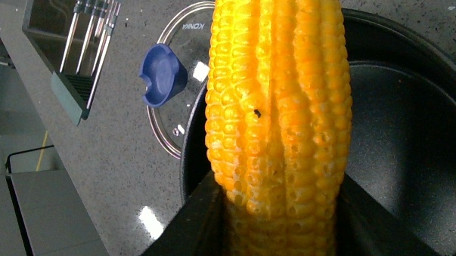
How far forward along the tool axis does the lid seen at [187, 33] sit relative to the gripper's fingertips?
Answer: Approximately 258 millimetres.
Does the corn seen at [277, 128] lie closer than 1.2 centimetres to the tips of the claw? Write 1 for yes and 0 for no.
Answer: 0
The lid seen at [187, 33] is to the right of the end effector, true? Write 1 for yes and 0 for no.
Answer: 0
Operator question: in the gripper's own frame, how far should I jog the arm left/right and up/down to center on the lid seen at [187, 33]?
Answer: Left by 71 millimetres / down by 35 millimetres.
